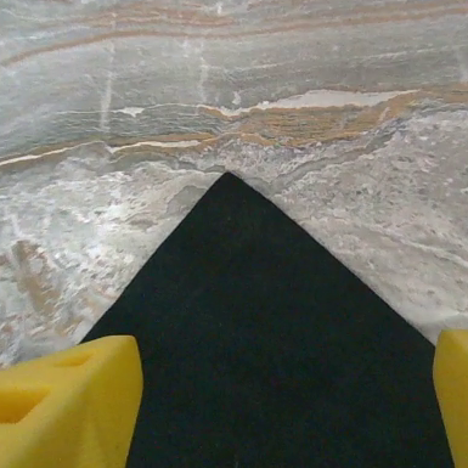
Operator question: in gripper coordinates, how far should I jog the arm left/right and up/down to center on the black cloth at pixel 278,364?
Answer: 0.2 cm left, then 4.7 cm down
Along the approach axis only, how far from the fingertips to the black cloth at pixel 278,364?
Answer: 4.2 cm
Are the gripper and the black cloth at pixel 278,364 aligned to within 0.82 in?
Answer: no
